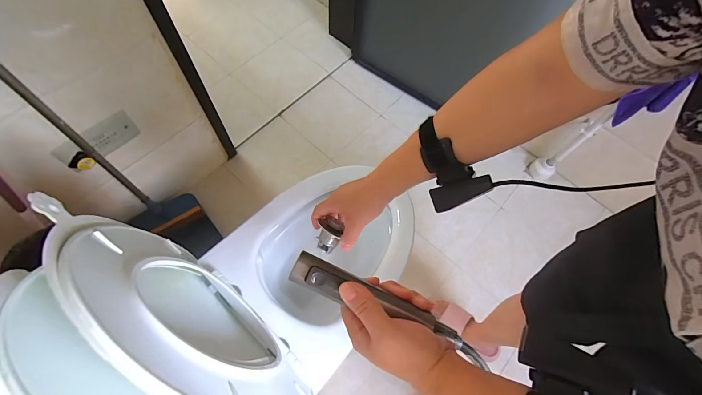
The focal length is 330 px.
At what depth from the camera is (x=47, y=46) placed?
0.624 metres

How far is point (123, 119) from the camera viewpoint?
33.57 inches

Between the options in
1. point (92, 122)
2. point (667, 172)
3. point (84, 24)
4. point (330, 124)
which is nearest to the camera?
point (667, 172)

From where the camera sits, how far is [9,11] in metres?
0.560

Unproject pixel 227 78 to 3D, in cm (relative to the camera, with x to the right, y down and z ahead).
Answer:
(-51.4, -49.7, 139.4)

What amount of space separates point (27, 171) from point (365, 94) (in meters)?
1.140

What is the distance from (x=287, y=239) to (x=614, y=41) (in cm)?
74.7

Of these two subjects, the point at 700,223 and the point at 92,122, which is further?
the point at 92,122

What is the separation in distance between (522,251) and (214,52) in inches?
61.09

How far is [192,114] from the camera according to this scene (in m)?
1.032

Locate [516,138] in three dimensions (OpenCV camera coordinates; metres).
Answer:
(0.167, -0.059, 0.338)

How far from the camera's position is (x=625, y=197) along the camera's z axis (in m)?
1.137

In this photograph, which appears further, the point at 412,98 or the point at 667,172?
the point at 412,98

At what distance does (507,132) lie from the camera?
33.3cm

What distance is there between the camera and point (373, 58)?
147.2 cm

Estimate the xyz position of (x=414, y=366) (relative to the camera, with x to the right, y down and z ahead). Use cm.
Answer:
(5.1, 13.6, 27.0)

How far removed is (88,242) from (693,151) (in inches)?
21.38

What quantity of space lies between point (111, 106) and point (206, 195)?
45.4 cm

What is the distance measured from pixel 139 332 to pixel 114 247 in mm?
144

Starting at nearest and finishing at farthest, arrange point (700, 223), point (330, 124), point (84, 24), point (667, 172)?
point (700, 223) → point (667, 172) → point (84, 24) → point (330, 124)

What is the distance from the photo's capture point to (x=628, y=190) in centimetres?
113.8

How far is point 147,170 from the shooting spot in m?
1.022

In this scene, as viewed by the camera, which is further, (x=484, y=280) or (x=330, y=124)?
(x=330, y=124)
